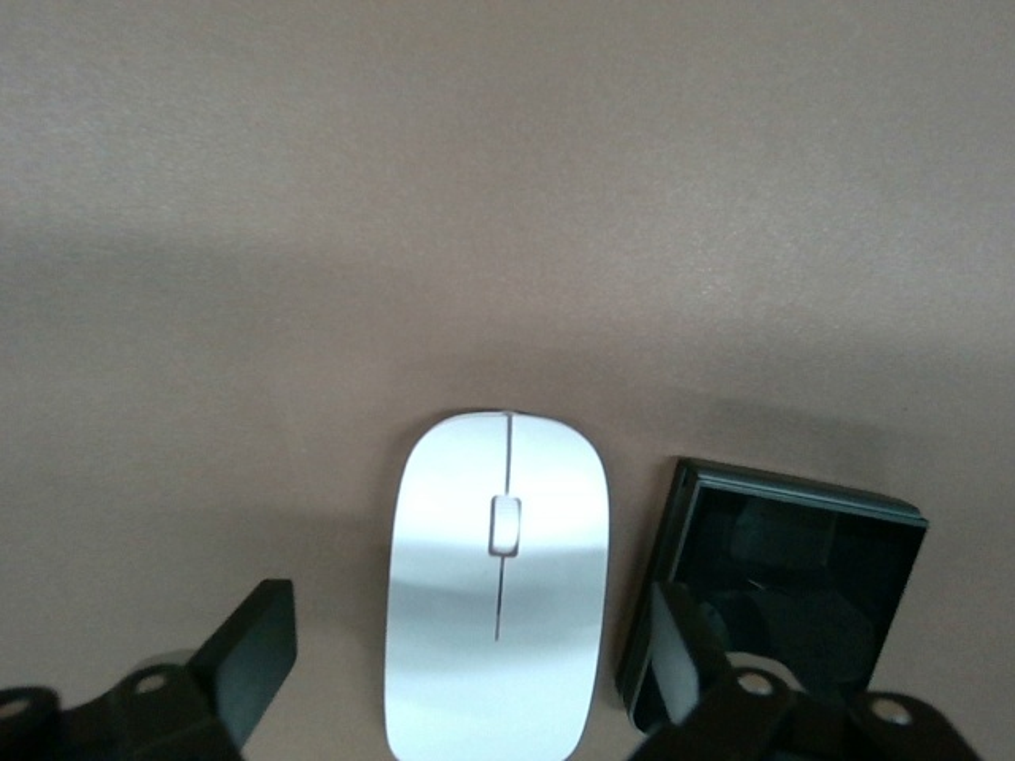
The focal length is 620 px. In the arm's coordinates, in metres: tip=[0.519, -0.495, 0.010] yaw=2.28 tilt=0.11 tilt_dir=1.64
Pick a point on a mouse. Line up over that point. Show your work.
Mouse: at (501, 511)
Spot straight below the gripper: (474, 619)
Offset right in the image ≈ 0.008 m
Offset up in the image ≈ 0.031 m
Image right, in the arm's axes = (cos(yaw), sin(yaw)) = (cos(2.28), sin(2.28)) = (-0.651, 0.759)
Image up, in the arm's axes = (-sin(yaw), cos(yaw)) = (-0.759, -0.651)
Move = offset right × image right + offset up × image up = 0.008 × (-0.651, 0.759) + 0.031 × (-0.759, -0.651) = (-0.029, -0.014) m
Target = tip + move = (0.519, -0.495) + (-0.029, -0.014) = (0.490, -0.509) m
Length of the move = √((-0.029)² + (-0.014)²) = 0.032 m
Lined up before moving (within 0.02 m)? 0.032 ≥ 0.02, so no
